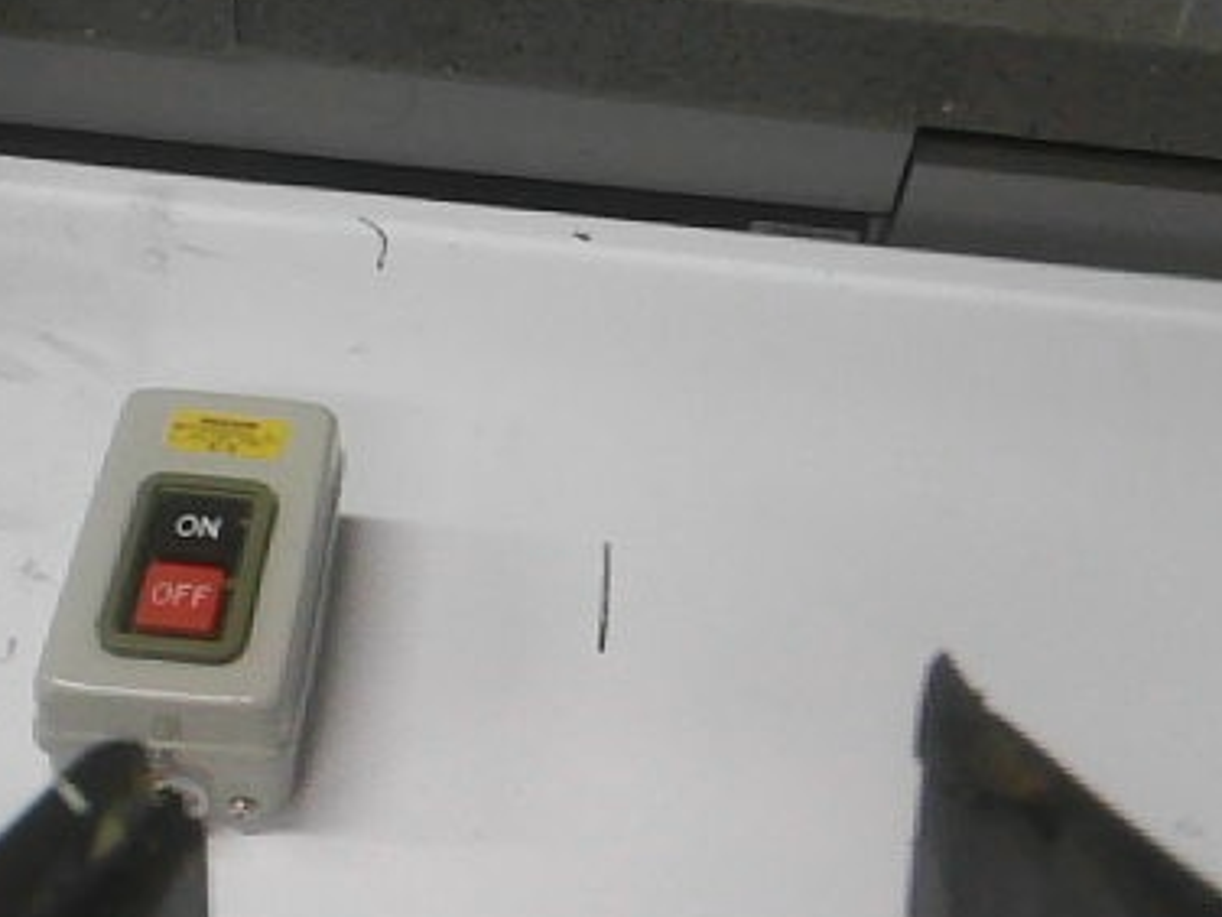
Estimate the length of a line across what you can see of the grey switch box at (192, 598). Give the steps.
Real size ≈ 5.9 cm
Edge pixels: (68, 577), (320, 621)
Apparent size = sqrt((320 - 68)^2 + (621 - 577)^2) = 256 px
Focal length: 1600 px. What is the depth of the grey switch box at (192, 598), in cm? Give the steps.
Distance = focal length * real size / apparent size = 1600 * 5.9 / 256 = 36.9 cm
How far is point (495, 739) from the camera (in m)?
0.405
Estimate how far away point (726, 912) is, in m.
0.378
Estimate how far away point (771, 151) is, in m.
0.542
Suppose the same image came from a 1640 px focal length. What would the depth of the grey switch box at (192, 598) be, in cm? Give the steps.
Distance = focal length * real size / apparent size = 1640 * 5.9 / 256 = 37.8 cm
